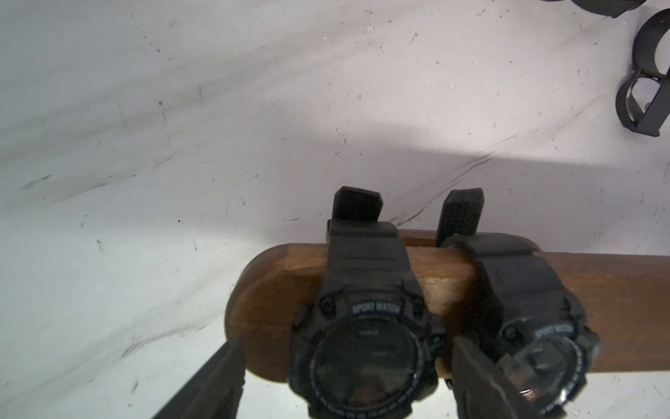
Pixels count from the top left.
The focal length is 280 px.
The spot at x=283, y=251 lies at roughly 4.0 in from the camera.
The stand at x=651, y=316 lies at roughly 4.6 in from the camera.
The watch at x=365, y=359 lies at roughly 3.5 in from the camera.
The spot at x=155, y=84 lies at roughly 7.0 in from the camera.
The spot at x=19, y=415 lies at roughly 7.0 in from the camera.
